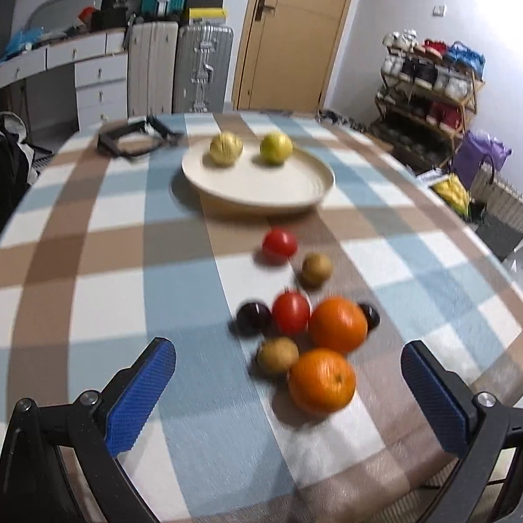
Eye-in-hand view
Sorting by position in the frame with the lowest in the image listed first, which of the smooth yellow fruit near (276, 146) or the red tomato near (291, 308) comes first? The red tomato
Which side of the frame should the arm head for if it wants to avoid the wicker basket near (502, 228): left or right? Left
